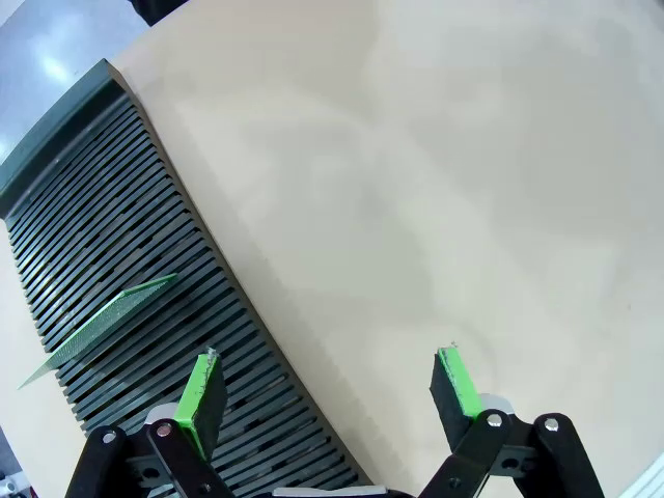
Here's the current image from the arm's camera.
(1) does the camera sit more than 10 centimeters from the black ribbed rack at x=126, y=206
(Y/N)
Solution: Y
(2) Can you tell if the spot at pixel x=194, y=20 is closer to the camera than the spot at pixel x=519, y=378? (Y/N)
Solution: N
(3) Range to the PCB at x=103, y=330? Use a full sentence.
Solution: The estimated depth of the PCB at x=103, y=330 from the camera is 24.0 centimeters.
(4) Depth estimate for the spot at pixel x=89, y=204, please. Use a full sentence.
Solution: Measured from the camera, the spot at pixel x=89, y=204 is 25.4 centimeters away.
(5) Does the spot at pixel x=211, y=131 fall at a range of less than 10 centimeters from the camera? (Y/N)
Solution: N
